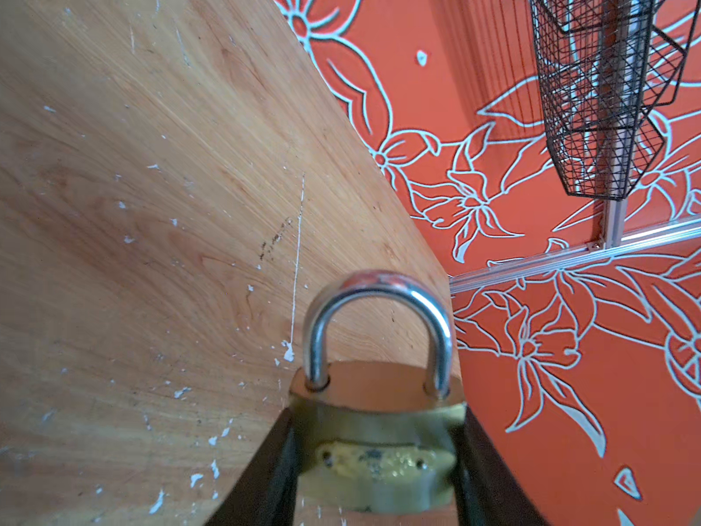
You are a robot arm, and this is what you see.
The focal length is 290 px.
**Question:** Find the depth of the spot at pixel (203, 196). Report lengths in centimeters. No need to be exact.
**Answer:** About 21 centimeters.

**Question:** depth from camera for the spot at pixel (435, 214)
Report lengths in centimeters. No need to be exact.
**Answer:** The spot at pixel (435, 214) sits about 66 centimeters away.

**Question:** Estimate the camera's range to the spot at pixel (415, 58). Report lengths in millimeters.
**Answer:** Its depth is about 418 millimeters.

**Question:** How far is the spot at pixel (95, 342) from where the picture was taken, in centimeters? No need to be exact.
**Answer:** Approximately 14 centimeters.

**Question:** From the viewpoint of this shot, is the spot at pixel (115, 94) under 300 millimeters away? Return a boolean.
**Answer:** true

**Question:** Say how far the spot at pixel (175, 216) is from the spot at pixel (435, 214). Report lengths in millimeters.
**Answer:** approx 564 millimeters

